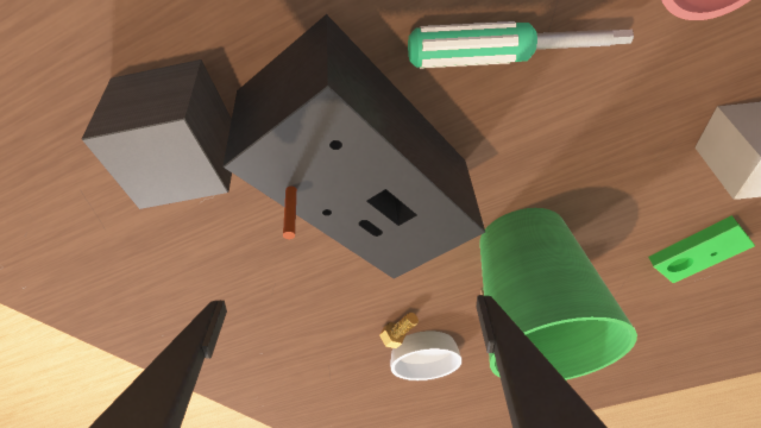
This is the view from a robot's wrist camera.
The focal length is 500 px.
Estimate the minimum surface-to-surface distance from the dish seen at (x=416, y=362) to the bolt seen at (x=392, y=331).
0.4 in
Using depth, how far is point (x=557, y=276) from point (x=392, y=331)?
7.1 in
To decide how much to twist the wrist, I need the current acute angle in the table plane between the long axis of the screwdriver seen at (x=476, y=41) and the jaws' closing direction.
0 degrees
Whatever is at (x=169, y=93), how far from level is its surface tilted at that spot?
90 degrees
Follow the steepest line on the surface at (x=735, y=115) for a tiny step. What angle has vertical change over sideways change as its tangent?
90 degrees
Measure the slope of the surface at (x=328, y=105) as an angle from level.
0 degrees
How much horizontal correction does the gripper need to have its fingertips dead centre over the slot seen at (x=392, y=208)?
1.7 in
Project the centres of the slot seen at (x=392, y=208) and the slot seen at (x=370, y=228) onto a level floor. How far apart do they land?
0.7 in
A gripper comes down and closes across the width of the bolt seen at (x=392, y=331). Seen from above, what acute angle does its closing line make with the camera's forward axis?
58 degrees
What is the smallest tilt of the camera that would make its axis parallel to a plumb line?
49 degrees
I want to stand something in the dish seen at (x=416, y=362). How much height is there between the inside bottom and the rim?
0.6 in
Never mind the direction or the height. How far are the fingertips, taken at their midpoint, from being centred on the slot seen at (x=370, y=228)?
2.1 in
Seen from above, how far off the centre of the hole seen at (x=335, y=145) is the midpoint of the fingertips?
0.2 in
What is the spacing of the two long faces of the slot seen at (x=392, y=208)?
0.5 in
